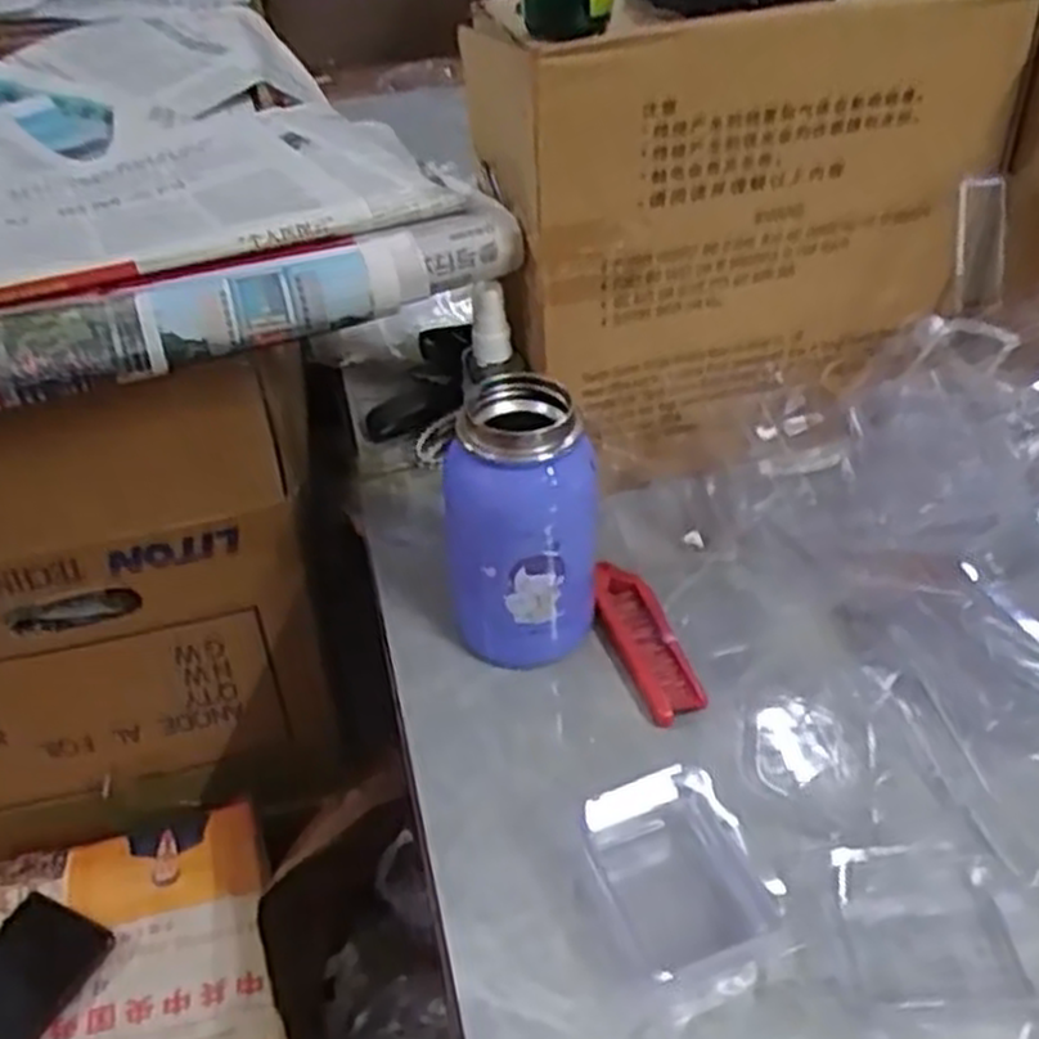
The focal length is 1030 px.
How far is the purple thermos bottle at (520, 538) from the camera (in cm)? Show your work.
Opposite edges: (518, 372), (518, 668)
Real span across the line of sight ≈ 14.6 cm
Span in pixels = 668 − 372 = 296 px
Depth = focal length × real span ÷ span in pixels = 1030 × 14.6 ÷ 296 = 50.8 cm
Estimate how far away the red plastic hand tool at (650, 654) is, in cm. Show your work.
Opposite edges: (603, 561), (681, 714)
Real span across the line of sight ≈ 8.9 cm
Span in pixels = √((681 − 603)² + (714 − 561)²) = 172 px
Depth = focal length × real span ÷ span in pixels = 1030 × 8.9 ÷ 172 = 53.3 cm
